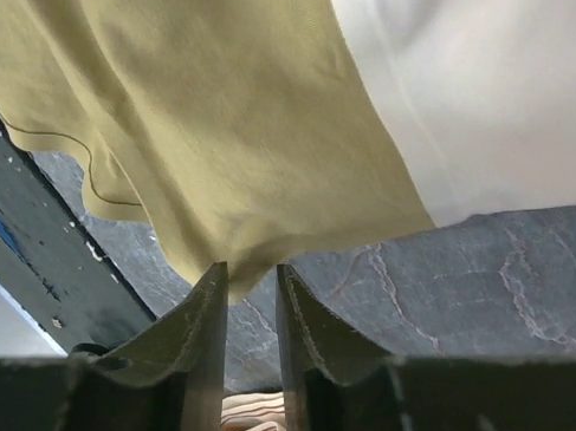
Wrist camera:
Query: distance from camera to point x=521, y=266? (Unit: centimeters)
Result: I'd say 14.4 centimeters.
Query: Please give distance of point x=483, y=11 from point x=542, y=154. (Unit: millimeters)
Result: Looks like 37 millimeters.
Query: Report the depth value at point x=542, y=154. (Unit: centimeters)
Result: Close to 11.4 centimeters.
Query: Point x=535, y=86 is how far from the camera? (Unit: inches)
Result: Approximately 4.3 inches.
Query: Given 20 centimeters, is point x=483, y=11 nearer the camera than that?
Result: Yes.
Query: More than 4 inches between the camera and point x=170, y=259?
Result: Yes.
